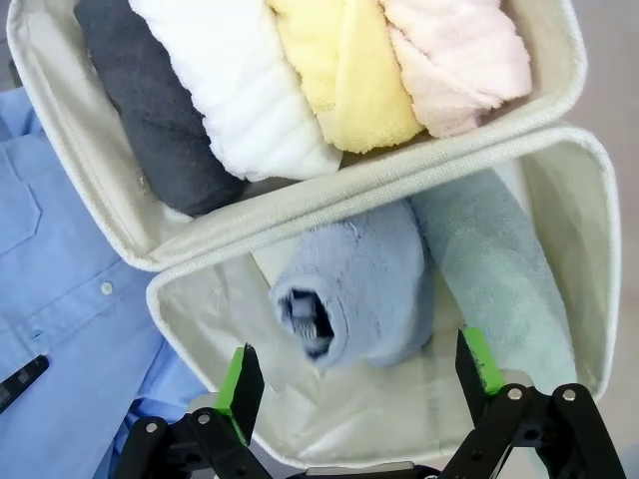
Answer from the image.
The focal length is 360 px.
[INFO] the surface at 289,220 depth value: 17.7 cm.
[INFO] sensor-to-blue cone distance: No blue cone visible.
[INFO] pixel of the grey-green towel: 504,274
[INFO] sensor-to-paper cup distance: Not in frame.
